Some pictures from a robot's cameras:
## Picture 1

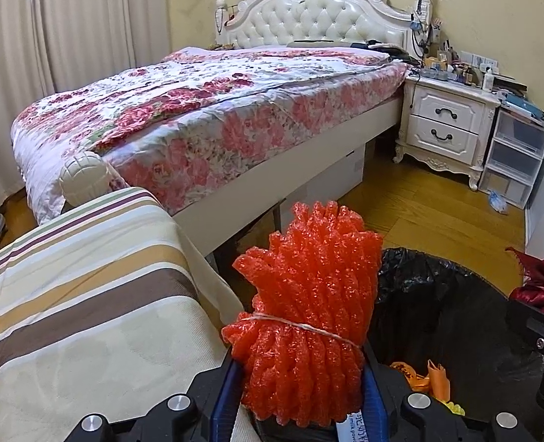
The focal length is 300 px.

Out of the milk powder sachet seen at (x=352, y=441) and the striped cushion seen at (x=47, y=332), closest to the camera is the striped cushion.
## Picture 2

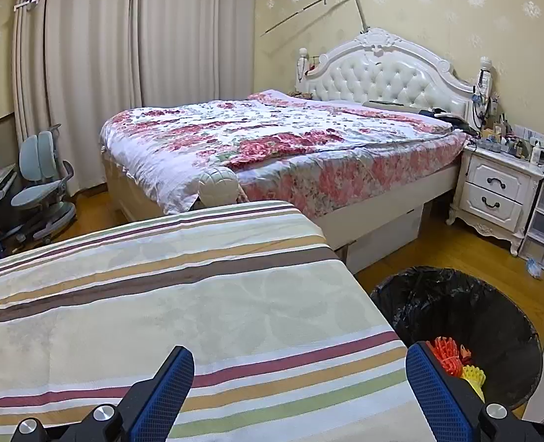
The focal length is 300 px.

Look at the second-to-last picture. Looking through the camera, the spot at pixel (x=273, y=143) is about 83.9 centimetres away.
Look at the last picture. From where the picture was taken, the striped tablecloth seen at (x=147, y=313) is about 26.7 centimetres away.
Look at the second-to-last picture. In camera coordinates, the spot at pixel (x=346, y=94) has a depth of 103.7 centimetres.
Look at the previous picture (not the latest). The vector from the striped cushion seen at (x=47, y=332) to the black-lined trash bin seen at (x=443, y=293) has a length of 35.5 centimetres.
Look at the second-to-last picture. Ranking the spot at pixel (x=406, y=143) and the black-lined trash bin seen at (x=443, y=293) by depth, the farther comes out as the spot at pixel (x=406, y=143).
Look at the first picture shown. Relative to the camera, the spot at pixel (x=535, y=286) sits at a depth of 11.0 centimetres.
